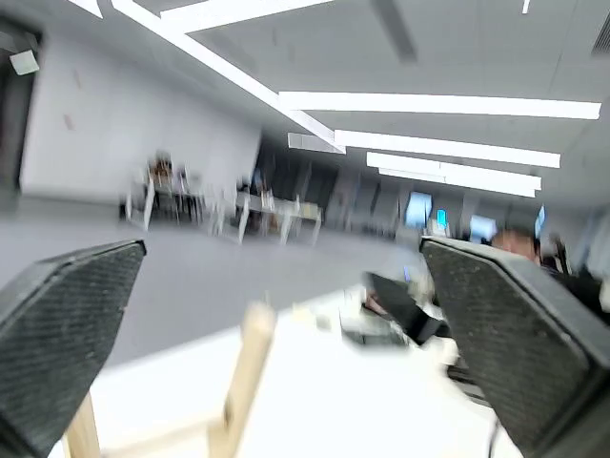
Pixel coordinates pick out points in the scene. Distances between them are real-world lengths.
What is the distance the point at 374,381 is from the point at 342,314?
11.32 inches

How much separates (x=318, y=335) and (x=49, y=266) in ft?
2.381

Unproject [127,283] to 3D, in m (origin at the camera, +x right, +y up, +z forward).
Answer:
(-0.052, -0.014, 0.087)

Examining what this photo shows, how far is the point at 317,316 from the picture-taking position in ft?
2.786

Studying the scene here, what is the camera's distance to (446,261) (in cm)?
8.1

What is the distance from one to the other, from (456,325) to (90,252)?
3.83 inches

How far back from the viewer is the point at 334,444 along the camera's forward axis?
0.426 meters

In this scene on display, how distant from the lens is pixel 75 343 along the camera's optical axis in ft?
0.217

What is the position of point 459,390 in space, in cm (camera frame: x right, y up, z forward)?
(36.6, -34.8, 66.3)

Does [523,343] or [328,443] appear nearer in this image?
[523,343]

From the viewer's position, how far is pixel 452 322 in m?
0.079

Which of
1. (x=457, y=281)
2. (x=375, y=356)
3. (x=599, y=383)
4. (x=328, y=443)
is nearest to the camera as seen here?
(x=599, y=383)

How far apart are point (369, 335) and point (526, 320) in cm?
78.5

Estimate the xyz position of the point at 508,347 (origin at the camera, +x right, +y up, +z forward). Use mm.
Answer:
(43, -23, 60)

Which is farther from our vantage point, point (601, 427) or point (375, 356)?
point (375, 356)

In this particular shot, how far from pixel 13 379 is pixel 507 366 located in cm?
9.7

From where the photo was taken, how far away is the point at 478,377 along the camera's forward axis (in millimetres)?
71

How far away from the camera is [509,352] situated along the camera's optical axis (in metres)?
0.060

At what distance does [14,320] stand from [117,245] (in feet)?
0.108

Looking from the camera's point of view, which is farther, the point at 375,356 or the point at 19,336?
the point at 375,356

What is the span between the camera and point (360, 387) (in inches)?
22.77

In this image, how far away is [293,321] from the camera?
2.560ft

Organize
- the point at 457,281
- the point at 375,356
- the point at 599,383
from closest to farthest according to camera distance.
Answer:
the point at 599,383 < the point at 457,281 < the point at 375,356
